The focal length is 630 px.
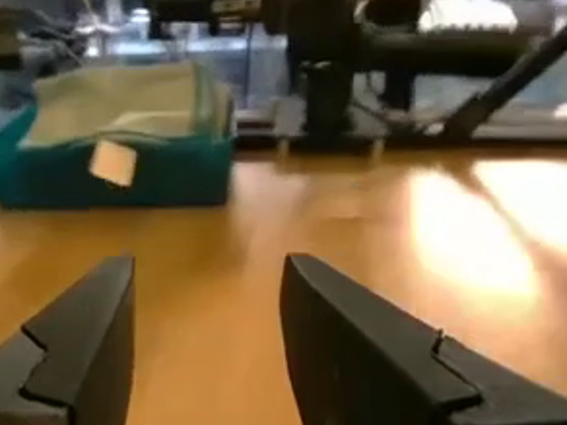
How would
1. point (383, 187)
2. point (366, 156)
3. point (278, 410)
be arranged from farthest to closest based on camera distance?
1. point (366, 156)
2. point (383, 187)
3. point (278, 410)

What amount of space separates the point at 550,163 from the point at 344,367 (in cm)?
68.8

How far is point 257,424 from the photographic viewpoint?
34.5cm

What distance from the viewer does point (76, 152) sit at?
1.852 feet

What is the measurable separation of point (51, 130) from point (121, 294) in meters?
0.557

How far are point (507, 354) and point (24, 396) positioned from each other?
0.392 m

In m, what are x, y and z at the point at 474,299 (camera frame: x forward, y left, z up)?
(0.469, -0.127, -0.059)

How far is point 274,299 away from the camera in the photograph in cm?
46.1

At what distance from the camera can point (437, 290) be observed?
479 mm

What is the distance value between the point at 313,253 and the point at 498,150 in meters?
0.326

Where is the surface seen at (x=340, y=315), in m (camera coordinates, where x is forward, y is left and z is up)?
(0.083, -0.007, -0.013)

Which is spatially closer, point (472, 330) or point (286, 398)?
point (286, 398)

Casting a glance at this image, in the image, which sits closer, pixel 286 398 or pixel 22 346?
pixel 22 346

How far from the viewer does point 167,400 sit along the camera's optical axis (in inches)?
14.11

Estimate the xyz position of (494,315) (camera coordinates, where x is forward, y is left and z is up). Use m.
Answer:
(0.452, -0.134, -0.067)

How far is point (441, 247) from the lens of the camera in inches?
21.24

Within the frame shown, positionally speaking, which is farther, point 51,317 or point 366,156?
point 366,156

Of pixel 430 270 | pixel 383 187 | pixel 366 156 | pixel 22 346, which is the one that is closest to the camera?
pixel 22 346

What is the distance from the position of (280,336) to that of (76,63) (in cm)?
206.8

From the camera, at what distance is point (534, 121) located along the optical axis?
0.794 meters

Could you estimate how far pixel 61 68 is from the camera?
2.177 m

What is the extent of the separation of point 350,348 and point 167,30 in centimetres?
129.9

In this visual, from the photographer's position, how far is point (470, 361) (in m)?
0.073
